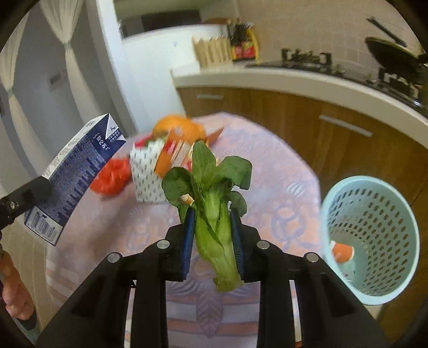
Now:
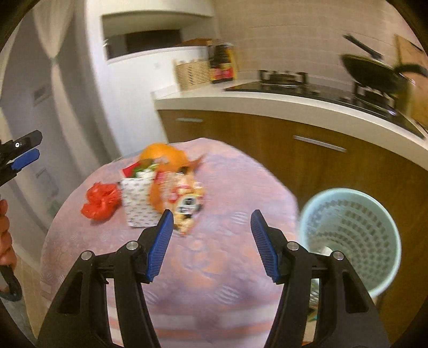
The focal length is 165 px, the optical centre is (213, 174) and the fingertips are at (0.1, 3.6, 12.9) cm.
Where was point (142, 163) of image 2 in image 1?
[155, 135]
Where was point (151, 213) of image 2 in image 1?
[160, 187]
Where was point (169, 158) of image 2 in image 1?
[184, 130]
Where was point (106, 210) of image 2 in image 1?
[116, 185]
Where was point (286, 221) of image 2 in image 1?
[309, 204]
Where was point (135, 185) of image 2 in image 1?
[145, 156]
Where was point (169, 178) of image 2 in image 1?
[182, 150]
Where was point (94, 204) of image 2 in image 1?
[104, 178]
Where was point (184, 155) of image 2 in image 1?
[200, 128]
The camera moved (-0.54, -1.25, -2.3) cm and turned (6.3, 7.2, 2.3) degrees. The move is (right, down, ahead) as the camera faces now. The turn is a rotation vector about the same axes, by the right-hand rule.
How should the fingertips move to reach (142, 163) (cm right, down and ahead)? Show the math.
Match in image 1: (155, 135)
Lens distortion: too large to triangulate
Depth ≈ 29.1 cm
Right of the camera ≈ -13.4 cm
Down from the camera ≈ -2.1 cm
From the fingertips = (right, down, depth) − fingertips = (-13.4, -2.1, 29.1) − (0.1, 3.6, 12.9) = (-13.5, -5.7, 16.2) cm
Would the fingertips close on that exact spot? no
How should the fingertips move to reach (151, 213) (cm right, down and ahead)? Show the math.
Match in image 1: (160, 187)
Lens distortion: too large to triangulate
Depth ≈ 23.4 cm
Right of the camera ≈ -9.5 cm
Down from the camera ≈ 6.0 cm
From the fingertips = (right, down, depth) − fingertips = (-9.5, 6.0, 23.4) − (0.1, 3.6, 12.9) = (-9.6, 2.4, 10.5) cm
Would the fingertips close on that exact spot? no
